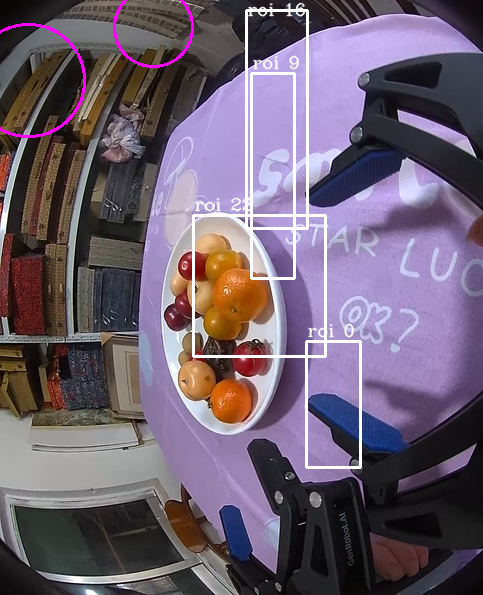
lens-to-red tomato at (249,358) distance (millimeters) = 196
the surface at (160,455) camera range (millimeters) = 1187
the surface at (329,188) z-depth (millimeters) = 90
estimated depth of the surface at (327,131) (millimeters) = 160
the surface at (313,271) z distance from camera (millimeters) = 182
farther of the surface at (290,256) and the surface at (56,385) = surface at (56,385)
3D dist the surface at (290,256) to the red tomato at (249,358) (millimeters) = 98
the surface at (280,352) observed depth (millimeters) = 161
